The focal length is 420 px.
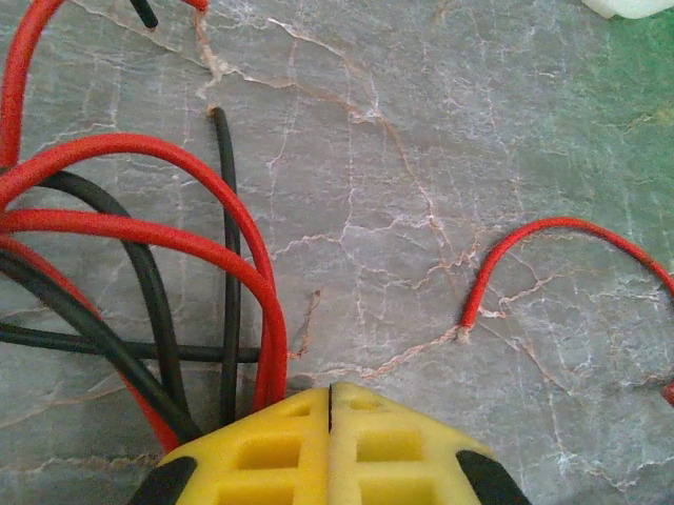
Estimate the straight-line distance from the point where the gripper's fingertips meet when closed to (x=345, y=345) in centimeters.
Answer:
1.7

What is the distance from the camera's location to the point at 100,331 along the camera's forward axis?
72 mm

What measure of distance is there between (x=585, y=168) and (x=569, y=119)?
0.021 m

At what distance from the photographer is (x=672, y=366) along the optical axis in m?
0.153

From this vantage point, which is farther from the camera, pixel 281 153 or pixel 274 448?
pixel 281 153

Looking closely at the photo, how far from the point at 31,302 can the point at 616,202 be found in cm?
19.2

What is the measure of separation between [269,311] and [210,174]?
32mm

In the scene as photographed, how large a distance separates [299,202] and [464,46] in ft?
0.300

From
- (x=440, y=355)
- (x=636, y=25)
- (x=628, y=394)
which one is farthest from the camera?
(x=636, y=25)

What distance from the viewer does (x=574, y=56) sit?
17.3 centimetres

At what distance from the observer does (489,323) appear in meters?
0.125

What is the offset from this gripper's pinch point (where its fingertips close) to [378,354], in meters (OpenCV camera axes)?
(0.011, -0.008, 0.015)

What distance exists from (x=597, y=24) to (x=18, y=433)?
0.249 meters

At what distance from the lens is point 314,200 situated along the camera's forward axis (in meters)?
0.112

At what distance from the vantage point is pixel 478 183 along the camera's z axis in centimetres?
13.6

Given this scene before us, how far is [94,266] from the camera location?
0.088 metres

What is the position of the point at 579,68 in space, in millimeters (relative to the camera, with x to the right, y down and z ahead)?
(104, -78, 172)

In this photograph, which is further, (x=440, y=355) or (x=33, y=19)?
(x=440, y=355)

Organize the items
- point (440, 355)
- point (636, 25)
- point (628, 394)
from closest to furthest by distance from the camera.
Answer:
point (440, 355), point (628, 394), point (636, 25)

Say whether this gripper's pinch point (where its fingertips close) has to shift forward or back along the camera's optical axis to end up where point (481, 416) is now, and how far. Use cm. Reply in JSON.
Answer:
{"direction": "forward", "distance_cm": 2.3}

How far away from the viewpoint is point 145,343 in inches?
3.48

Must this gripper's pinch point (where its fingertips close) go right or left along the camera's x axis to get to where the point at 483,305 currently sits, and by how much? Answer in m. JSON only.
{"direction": "right", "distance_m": 0.045}

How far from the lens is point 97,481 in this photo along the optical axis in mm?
80

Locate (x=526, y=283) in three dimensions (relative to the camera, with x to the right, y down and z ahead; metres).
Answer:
(0.063, 0.010, 0.134)

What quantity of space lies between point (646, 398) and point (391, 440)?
0.124m

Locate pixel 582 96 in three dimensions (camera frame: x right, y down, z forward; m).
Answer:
(0.103, -0.065, 0.169)

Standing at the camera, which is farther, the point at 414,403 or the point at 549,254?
the point at 549,254
